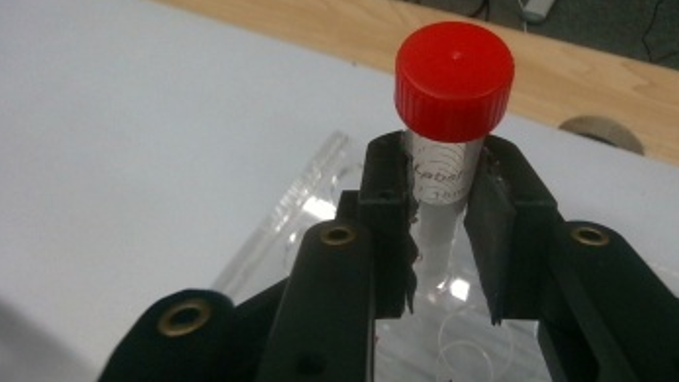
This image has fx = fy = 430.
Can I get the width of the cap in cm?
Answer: 1.6 centimetres
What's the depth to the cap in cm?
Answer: 6.0 centimetres
